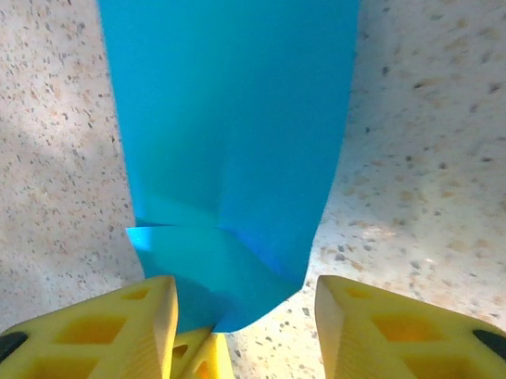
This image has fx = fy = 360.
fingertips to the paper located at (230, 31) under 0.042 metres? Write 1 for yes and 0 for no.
0

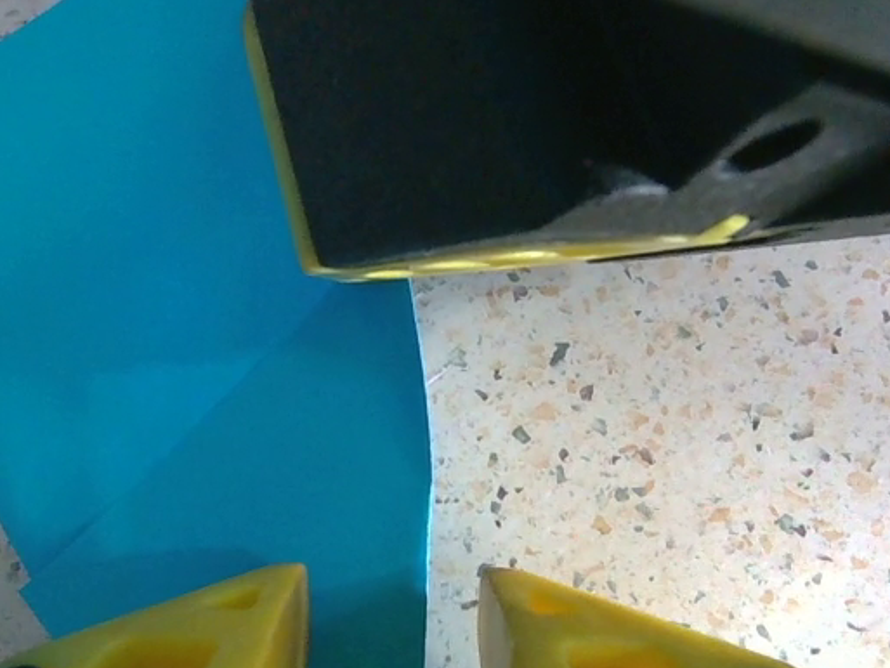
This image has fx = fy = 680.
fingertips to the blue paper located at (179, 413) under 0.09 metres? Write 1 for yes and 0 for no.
1

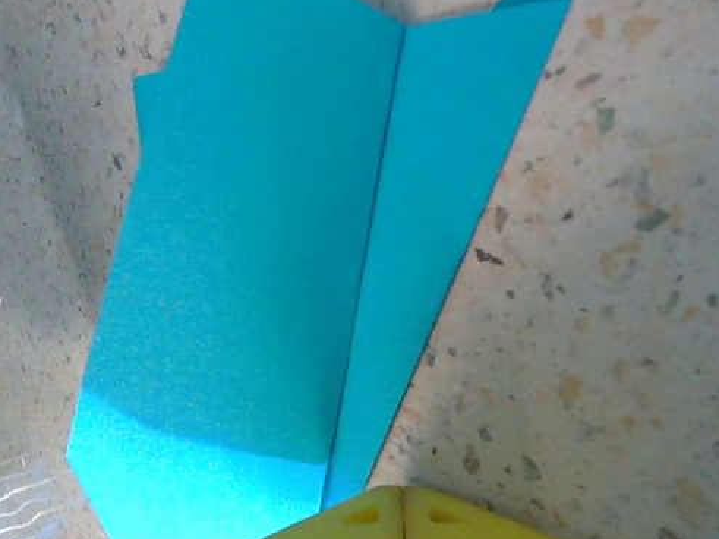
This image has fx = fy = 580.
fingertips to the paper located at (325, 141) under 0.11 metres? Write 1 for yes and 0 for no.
1

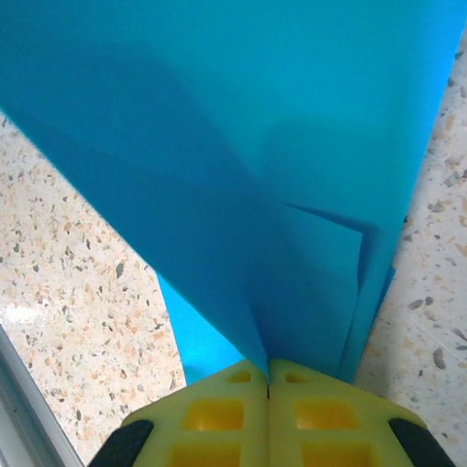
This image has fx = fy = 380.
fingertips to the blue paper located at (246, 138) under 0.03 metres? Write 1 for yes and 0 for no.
0

